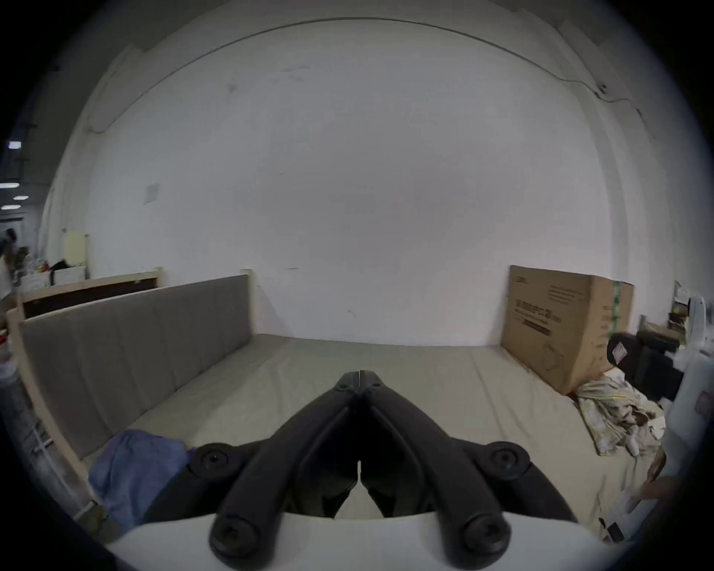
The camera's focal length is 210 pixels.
<question>Can you tell how far pixel [398, 190] is from the camera? A rough figure will do.</question>
<answer>1.02 m.</answer>
<question>By what amount is pixel [492, 348] deeper than pixel [219, 352]? A rough figure will do.</question>
<answer>0.26 m.</answer>
<question>I'd like to know which is nearer the camera: pixel [314, 330] or pixel [503, 402].</question>
<answer>Pixel [503, 402].</answer>
<question>Depth to pixel [350, 306], please. A rough figure will do.</question>
<answer>1.13 m.</answer>
<question>Say the depth of pixel [478, 299]. A rough figure will do.</question>
<answer>1.07 m.</answer>
<question>how far apart pixel [398, 190] and pixel [350, 306]
A rough figure will do.</question>
<answer>0.67 m.</answer>
